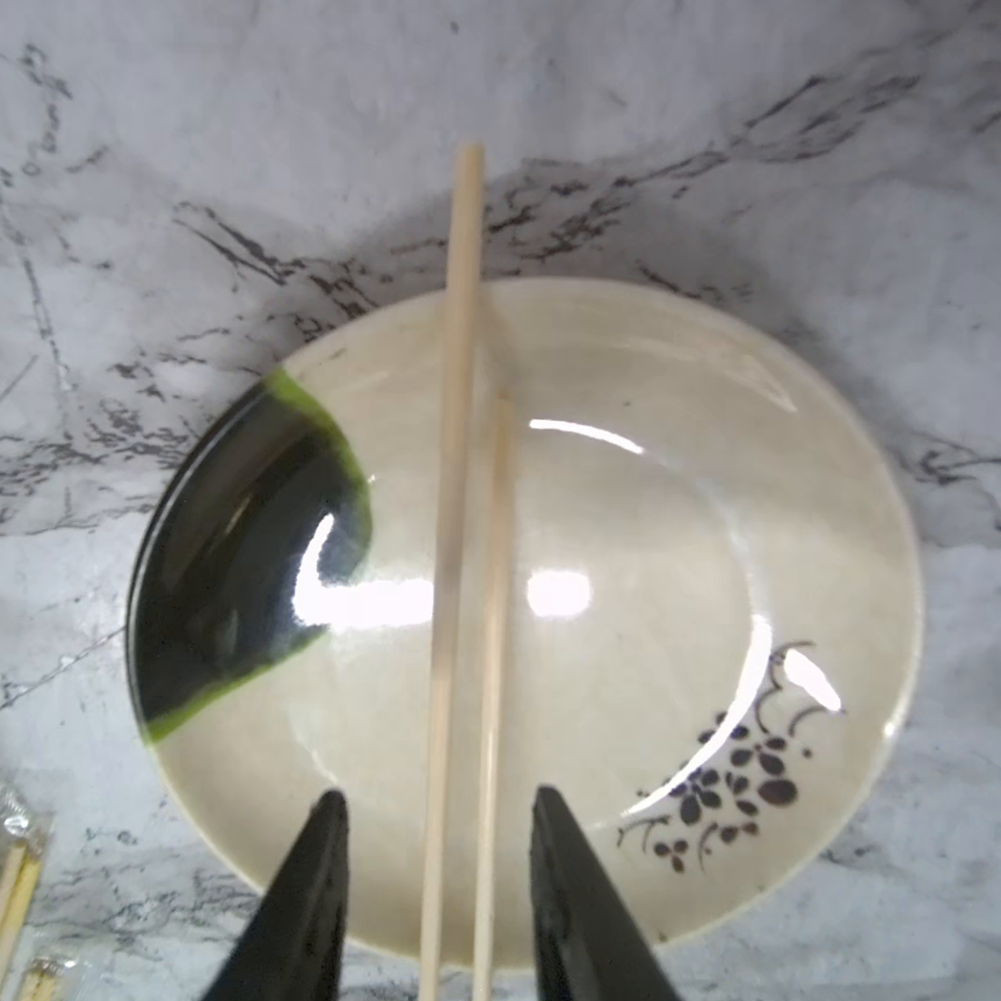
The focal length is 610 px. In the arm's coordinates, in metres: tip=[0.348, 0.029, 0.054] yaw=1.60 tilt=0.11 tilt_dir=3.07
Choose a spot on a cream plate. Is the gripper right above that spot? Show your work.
Cream plate: pixel (714, 600)
Going straight down, the gripper lands at: (444, 688)
Gap right in the picture ≈ 0.056 m
Gap up in the picture ≈ 0.015 m
Picture right, in the arm's axes = (cos(yaw), sin(yaw)) = (cos(1.60), sin(1.60)) = (-0.029, 1.000)
Picture up, in the arm's axes = (-sin(yaw), cos(yaw)) = (-1.000, -0.029)
Move = gap right × picture right + gap up × picture up = 0.056 × (-0.029, 1.000) + 0.015 × (-1.000, -0.029) = (-0.017, 0.056) m
New position = tip + move = (0.348, 0.029) + (-0.017, 0.056) = (0.331, 0.085) m
Distance to move = √((-0.017)² + 0.056²) = 0.059 m
Lined up (within 0.02 m)? 0.059 ≥ 0.02, so no
